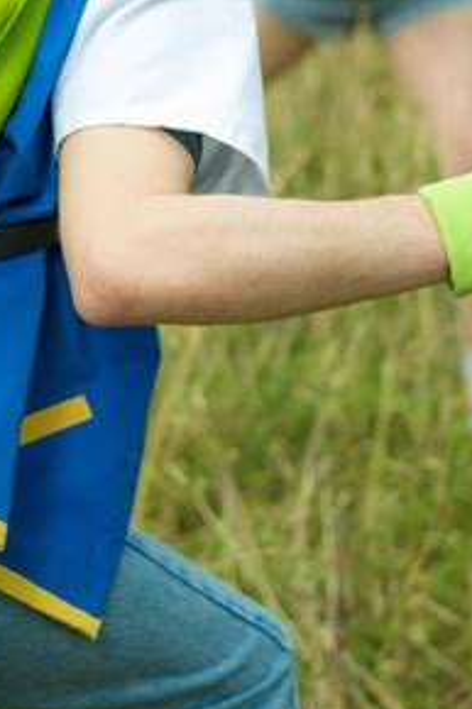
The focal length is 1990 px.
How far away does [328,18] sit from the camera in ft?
14.1

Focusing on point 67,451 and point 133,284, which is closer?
point 133,284

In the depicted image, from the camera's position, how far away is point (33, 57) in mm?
1595

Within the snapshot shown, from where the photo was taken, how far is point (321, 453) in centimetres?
360

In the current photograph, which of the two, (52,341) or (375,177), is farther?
(375,177)

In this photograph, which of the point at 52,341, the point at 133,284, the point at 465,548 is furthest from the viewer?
the point at 465,548

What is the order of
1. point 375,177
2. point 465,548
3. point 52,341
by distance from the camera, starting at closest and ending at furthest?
point 52,341 < point 465,548 < point 375,177

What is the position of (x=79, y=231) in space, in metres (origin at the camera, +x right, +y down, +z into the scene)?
(-0.12, -0.09, 1.49)

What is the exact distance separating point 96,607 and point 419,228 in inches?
18.5

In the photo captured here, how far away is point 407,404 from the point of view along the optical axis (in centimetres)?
377

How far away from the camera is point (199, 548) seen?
11.0 ft

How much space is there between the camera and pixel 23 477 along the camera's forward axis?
1.74 meters

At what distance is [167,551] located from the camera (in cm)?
189

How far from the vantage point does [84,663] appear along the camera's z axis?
179 centimetres

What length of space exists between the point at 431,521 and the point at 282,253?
2.05 metres

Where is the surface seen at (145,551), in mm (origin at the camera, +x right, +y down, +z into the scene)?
(-84, 181, 1855)

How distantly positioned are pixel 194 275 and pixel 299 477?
7.01 feet

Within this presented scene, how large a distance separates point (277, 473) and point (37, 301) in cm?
201

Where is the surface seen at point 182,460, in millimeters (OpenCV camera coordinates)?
(-98, 191, 3622)

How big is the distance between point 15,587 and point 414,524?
180cm

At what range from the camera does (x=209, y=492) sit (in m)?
3.57

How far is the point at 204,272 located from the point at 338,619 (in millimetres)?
1821
